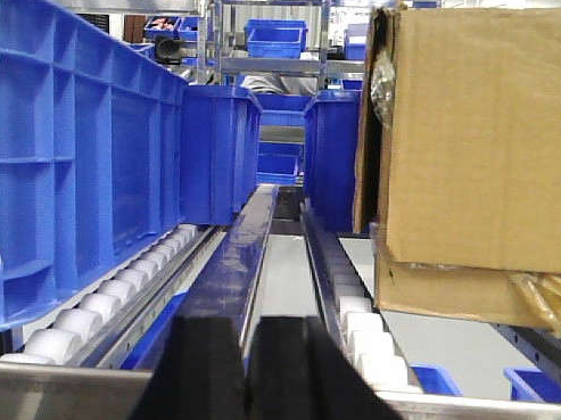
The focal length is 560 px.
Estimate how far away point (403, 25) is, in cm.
34.3
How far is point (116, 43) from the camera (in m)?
0.393
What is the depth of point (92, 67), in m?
0.357
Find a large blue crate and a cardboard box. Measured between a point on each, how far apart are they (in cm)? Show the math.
Large blue crate: pixel (18, 143), depth ≈ 28.0 cm
Cardboard box: pixel (495, 143), depth ≈ 33.8 cm
Gap across the image ≈ 26.3 cm
Depth gap = 33.8 - 28.0 = 5.8 cm
Total distance = sqrt(gap across the image^2 + depth gap^2) = sqrt(26.3^2 + 5.8^2) = 26.9 cm
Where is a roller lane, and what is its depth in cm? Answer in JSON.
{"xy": [109, 297], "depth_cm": 39.3}
